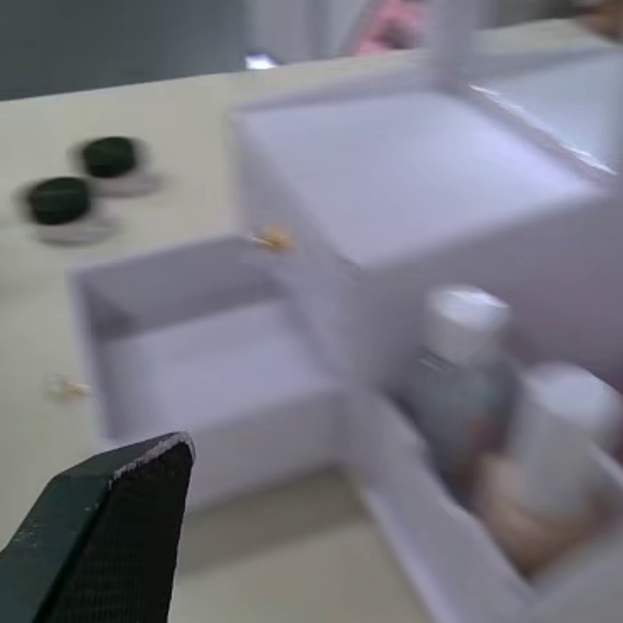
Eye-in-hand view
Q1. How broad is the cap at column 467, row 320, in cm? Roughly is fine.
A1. It's about 3 centimetres across.

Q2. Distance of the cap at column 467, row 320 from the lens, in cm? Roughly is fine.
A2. I'd say 23 centimetres.

